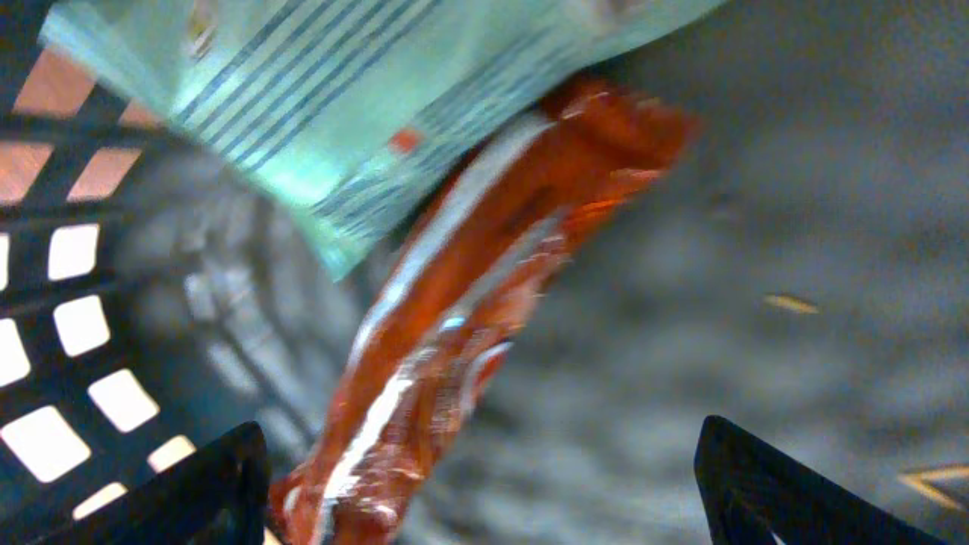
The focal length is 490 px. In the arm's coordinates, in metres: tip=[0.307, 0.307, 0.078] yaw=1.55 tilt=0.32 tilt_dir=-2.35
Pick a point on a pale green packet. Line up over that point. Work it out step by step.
Pale green packet: pixel (341, 93)
Where the gripper would land: (527, 339)
Offset right in the image ≈ -0.036 m
Offset up in the image ≈ 0.068 m
Image right, in the arm's axes = (cos(yaw), sin(yaw)) = (cos(1.55), sin(1.55)) = (0.021, 1.000)
Image up, in the arm's axes = (-sin(yaw), cos(yaw)) = (-1.000, 0.021)
Move = offset right × image right + offset up × image up = -0.036 × (0.021, 1.000) + 0.068 × (-1.000, 0.021) = (-0.069, -0.035) m
Goal = tip + move = (0.307, 0.307) + (-0.069, -0.035) = (0.238, 0.272) m
Length of the move = √((-0.069)² + (-0.035)²) = 0.077 m
Already lined up (within 0.02 m)? 0.077 ≥ 0.02, so no
